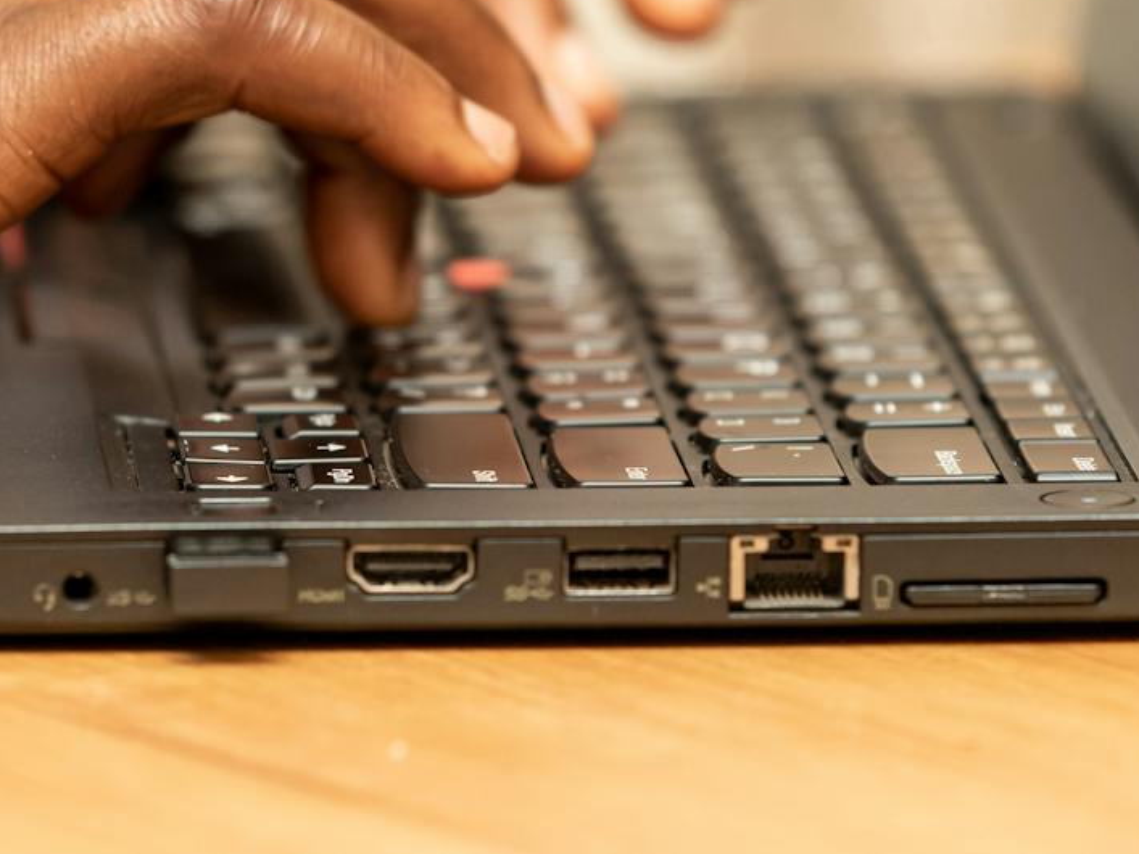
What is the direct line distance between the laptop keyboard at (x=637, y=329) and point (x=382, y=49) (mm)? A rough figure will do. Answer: around 60 mm
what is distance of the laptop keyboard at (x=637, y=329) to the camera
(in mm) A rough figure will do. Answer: around 612 mm
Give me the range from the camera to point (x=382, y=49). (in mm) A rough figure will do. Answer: around 580 mm
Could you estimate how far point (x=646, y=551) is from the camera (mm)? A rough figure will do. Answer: around 544 mm
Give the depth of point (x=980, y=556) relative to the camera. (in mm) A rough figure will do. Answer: around 546 mm
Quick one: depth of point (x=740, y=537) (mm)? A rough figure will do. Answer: around 545 mm
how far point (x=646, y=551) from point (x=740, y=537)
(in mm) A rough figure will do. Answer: around 11 mm
